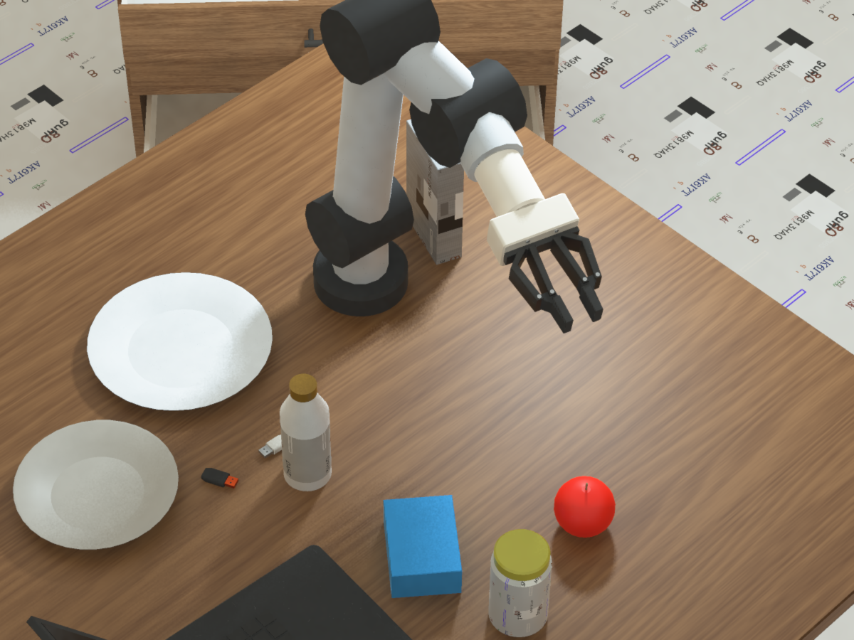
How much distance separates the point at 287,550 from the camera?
2.494m

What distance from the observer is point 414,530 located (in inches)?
96.96

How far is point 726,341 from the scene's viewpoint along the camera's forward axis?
8.875ft

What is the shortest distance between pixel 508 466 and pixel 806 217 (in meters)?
1.470

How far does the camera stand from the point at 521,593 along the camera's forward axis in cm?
235.3

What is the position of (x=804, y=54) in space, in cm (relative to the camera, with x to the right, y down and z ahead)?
(69.4, -48.9, 417.8)

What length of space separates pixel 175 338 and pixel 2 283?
0.236 m

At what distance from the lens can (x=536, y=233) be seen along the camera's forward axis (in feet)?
7.831

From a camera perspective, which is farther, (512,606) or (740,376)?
(740,376)

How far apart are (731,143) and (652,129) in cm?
14.3

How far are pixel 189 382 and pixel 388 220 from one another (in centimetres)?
29.9

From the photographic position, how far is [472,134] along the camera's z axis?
243.4 centimetres

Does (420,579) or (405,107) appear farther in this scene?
(405,107)

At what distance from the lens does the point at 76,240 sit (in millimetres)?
2810

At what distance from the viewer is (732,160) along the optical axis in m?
3.987

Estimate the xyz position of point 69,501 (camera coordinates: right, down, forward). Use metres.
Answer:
(-0.398, 0.203, 2.532)

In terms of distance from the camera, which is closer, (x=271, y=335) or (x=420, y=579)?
(x=420, y=579)
